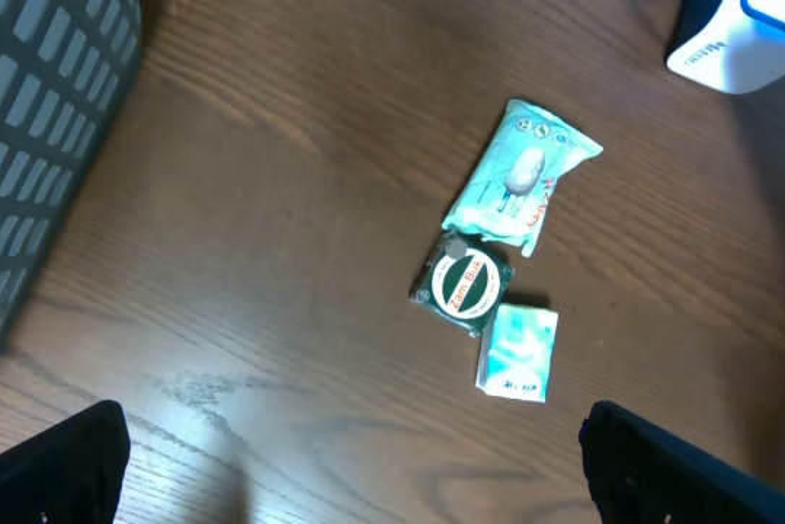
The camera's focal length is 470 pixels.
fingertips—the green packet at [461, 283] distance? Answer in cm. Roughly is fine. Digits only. 30
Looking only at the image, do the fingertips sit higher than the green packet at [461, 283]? no
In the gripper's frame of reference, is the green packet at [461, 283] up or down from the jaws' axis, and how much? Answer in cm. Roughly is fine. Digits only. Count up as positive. -11
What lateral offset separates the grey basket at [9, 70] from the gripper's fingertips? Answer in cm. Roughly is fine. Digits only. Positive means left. 16
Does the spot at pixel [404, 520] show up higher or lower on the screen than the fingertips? lower
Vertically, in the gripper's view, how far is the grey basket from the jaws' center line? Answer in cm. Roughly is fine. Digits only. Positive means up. 6
